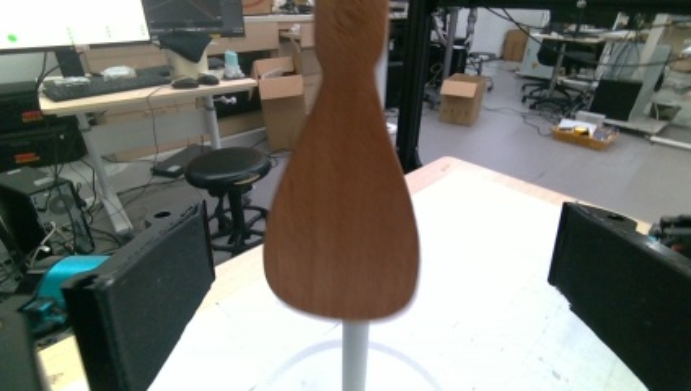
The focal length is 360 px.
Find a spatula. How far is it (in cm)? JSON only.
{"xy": [341, 254], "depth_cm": 17.0}
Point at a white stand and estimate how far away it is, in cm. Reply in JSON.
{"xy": [356, 373], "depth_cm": 25.6}
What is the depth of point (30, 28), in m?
1.244
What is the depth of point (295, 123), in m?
2.397
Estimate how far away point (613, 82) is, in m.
3.037
